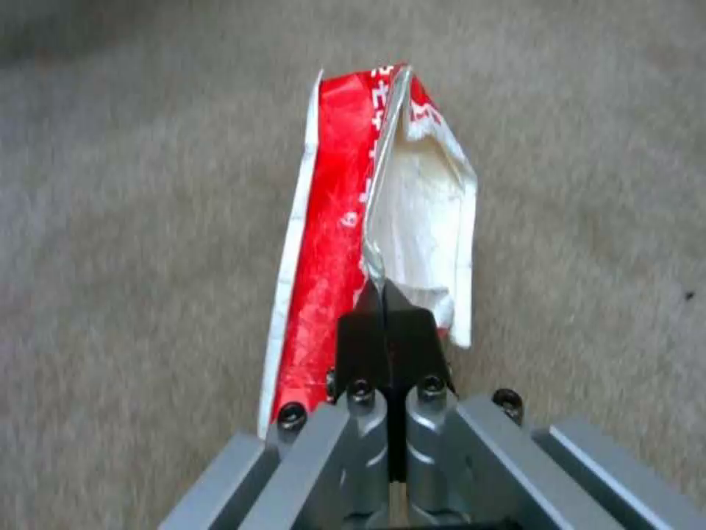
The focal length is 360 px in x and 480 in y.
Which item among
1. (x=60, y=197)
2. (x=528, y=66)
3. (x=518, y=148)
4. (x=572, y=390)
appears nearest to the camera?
(x=572, y=390)

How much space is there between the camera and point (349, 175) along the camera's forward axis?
0.595ft

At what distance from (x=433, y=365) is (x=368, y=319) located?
0.087 ft

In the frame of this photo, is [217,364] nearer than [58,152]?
Yes

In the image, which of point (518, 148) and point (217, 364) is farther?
point (518, 148)

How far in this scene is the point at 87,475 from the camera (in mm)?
173

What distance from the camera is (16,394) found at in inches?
7.42

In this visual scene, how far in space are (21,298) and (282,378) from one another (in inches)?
6.88

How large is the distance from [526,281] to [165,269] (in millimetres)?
233

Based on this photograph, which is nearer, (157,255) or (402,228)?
(402,228)

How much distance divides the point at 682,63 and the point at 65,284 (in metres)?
0.560

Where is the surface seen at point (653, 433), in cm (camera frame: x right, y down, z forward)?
(16.6, 7.2, 20.0)

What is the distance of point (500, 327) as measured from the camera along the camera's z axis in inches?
8.80

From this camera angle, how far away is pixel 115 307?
21.4 centimetres

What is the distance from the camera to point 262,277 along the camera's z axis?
22.8 cm

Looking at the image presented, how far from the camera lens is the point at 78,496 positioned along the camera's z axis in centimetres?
16.9

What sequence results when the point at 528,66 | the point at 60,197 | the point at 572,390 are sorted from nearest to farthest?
the point at 572,390 → the point at 60,197 → the point at 528,66

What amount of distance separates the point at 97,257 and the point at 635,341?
34.0 cm

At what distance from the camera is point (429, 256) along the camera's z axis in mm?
175

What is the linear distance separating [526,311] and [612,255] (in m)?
0.081

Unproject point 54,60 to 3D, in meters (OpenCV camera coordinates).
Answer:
(-0.259, -0.130, 0.315)

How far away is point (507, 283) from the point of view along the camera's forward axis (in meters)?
0.239

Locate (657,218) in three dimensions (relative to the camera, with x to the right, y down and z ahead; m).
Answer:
(0.230, -0.024, 0.273)
